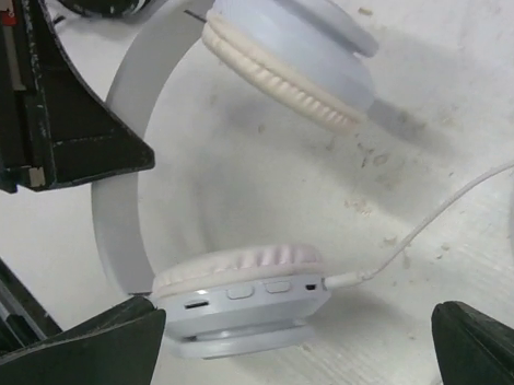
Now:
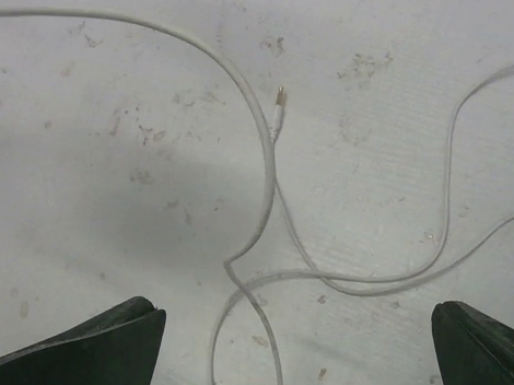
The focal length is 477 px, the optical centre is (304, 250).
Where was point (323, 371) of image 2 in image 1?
out of view
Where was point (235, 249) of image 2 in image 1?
hidden
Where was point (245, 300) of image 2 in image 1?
hidden
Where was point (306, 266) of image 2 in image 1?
out of view
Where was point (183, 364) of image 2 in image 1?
out of view
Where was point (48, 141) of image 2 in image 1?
[261, 147]
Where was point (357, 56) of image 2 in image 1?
out of view
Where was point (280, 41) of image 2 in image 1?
out of view
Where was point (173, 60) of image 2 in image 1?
[403, 69]
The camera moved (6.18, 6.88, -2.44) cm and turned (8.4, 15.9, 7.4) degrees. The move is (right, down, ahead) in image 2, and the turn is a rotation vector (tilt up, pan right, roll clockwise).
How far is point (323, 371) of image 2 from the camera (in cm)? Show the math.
In image 1: out of view, so can't triangulate
Depth ≈ 27.4 cm
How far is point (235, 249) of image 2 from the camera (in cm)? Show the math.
In image 1: hidden, so can't triangulate
Depth ≈ 30.5 cm
